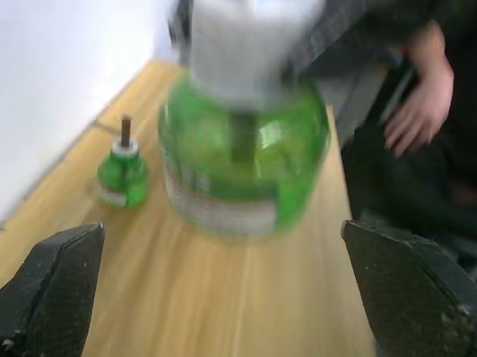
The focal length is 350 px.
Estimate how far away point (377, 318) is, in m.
0.084
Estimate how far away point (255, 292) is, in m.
0.264
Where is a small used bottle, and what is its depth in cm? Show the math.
Pixel: (123, 174)
Edge pixels: (102, 162), (145, 162)
Size in pixels = 145 − 102 = 43 px
Actual size ≈ 3.7 cm
Depth = focal length × actual size / size in pixels = 350 × 3.7 / 43 = 30.1 cm
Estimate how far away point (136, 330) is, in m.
0.231
